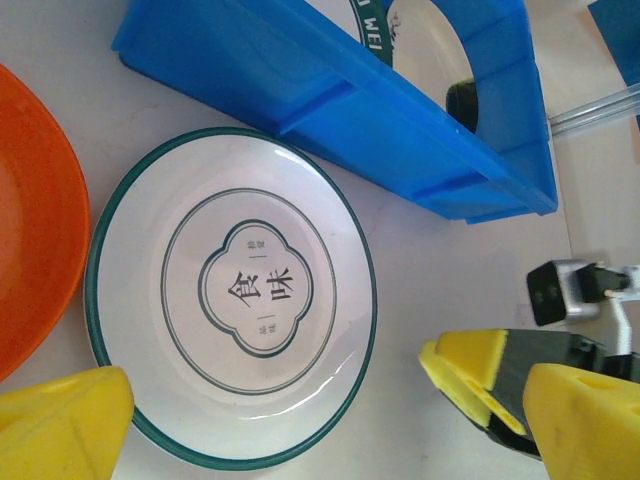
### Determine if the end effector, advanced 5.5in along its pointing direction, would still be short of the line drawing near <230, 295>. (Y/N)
N

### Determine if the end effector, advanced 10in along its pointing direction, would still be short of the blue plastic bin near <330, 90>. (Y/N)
N

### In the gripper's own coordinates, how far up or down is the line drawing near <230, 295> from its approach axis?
1.9in down

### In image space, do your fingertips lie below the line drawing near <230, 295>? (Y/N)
Y

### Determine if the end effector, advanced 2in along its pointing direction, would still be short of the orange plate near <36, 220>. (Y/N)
Y

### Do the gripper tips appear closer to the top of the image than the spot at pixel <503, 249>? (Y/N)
N

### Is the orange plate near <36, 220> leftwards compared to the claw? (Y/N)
Y

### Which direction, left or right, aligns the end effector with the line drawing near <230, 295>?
left

